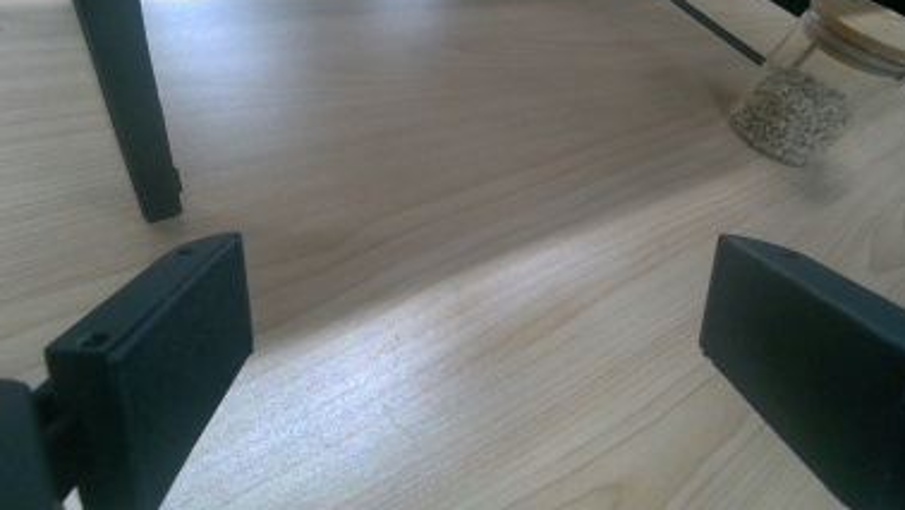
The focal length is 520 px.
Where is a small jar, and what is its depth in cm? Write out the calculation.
Pixel: (822, 80)
Edges: (786, 36), (863, 114)
Size in pixels = √((863 − 786)² + (114 − 36)²) = 110 px
True size ≈ 5.5 cm
Depth = focal length × true size ÷ size in pixels = 520 × 5.5 ÷ 110 = 26.0 cm
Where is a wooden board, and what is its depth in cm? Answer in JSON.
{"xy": [424, 295], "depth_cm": 17.8}
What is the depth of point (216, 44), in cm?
25.3
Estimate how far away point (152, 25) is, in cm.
25.3
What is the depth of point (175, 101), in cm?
21.9
